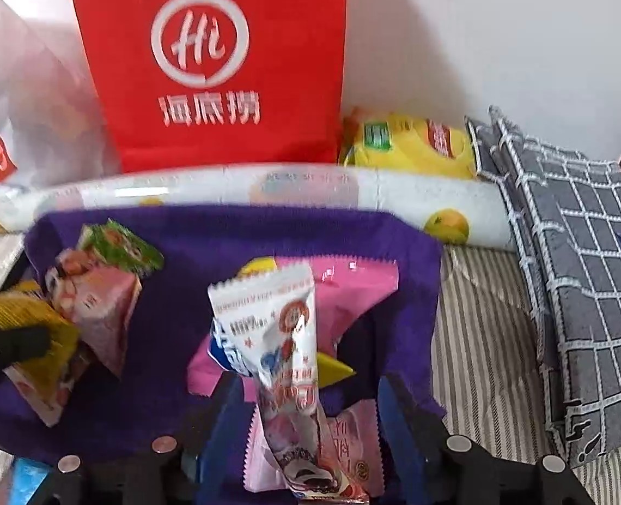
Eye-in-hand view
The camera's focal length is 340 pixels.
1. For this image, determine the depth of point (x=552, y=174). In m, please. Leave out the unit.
0.266
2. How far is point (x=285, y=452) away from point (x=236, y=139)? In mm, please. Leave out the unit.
248
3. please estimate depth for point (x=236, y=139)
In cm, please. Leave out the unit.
28.0
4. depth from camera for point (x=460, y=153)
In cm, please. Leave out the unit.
31.8
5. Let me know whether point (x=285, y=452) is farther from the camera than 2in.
yes
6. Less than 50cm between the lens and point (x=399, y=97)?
yes
